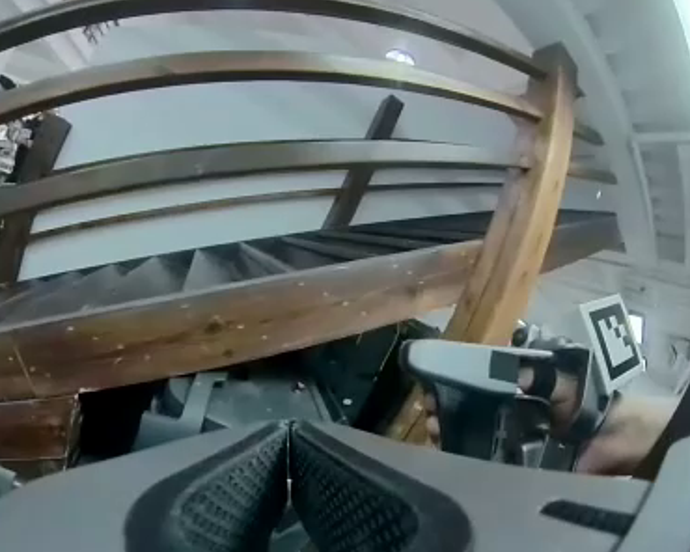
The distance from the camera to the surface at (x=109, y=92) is 0.352 meters.
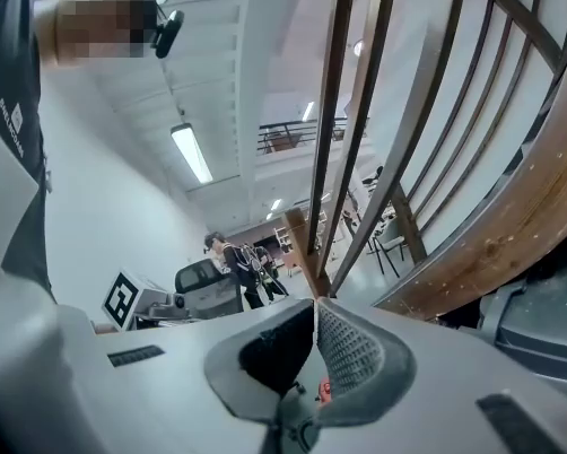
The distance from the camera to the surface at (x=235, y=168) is 3.073 meters.
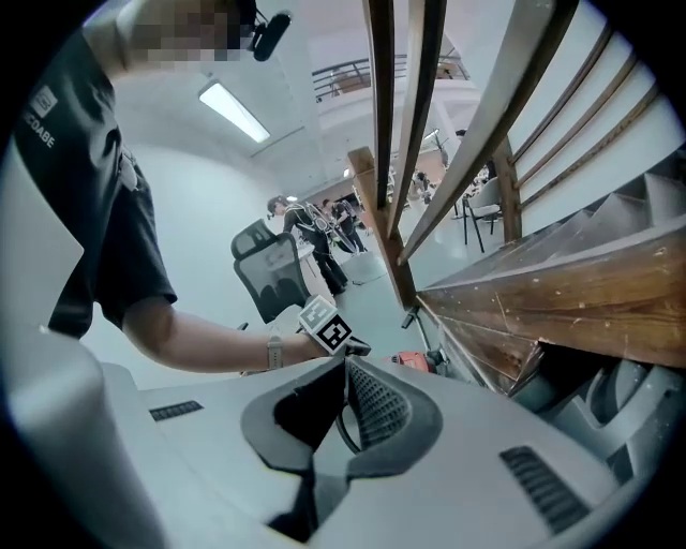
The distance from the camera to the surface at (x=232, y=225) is 1.539 meters.
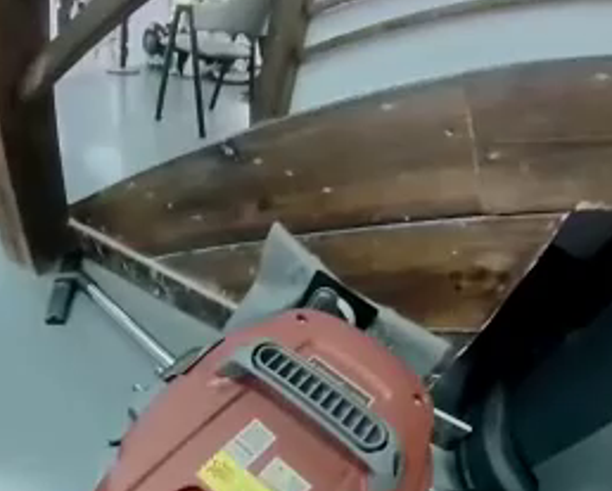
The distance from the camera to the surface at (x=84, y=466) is 0.502 meters.
